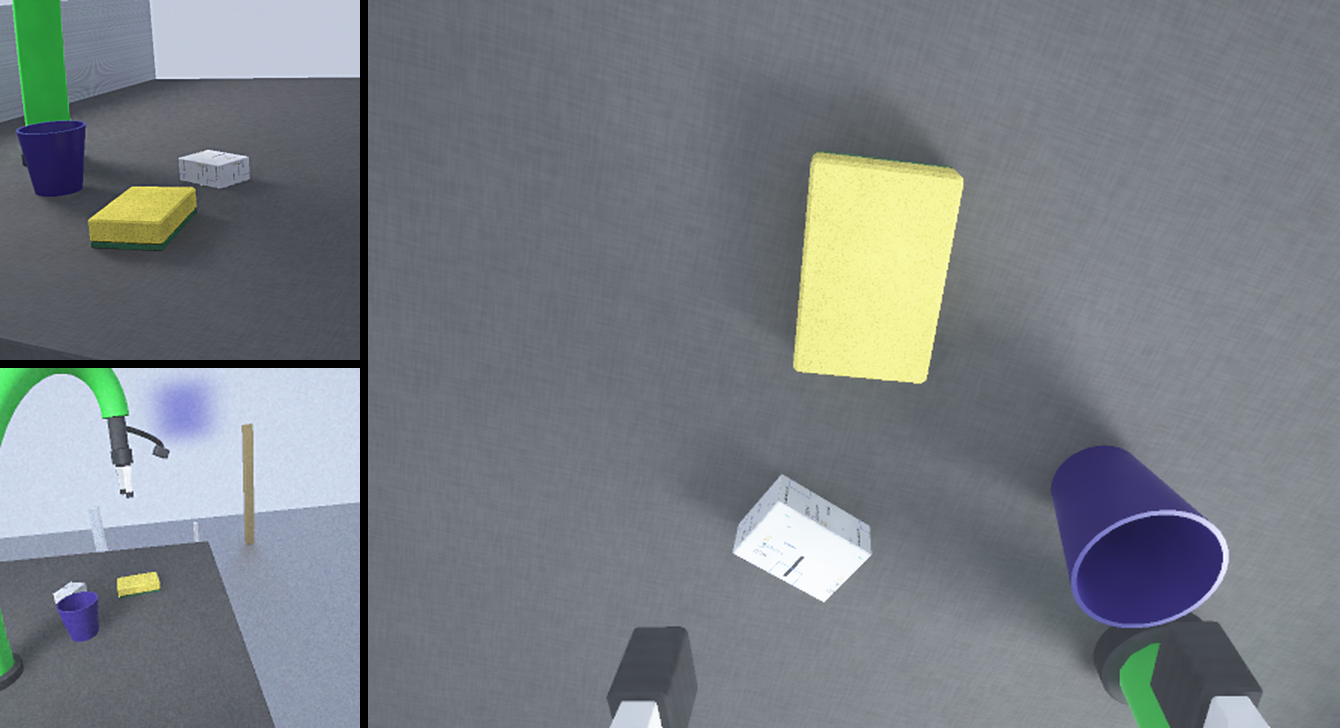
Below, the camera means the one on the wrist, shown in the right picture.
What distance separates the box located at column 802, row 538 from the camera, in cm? 40.5 cm
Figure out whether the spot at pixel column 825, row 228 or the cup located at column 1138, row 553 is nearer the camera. The spot at pixel column 825, row 228
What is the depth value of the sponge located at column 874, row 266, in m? 0.328 m
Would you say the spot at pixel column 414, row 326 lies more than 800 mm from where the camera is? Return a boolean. False
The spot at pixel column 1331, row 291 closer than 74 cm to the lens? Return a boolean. True
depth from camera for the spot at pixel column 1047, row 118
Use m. 0.326 m
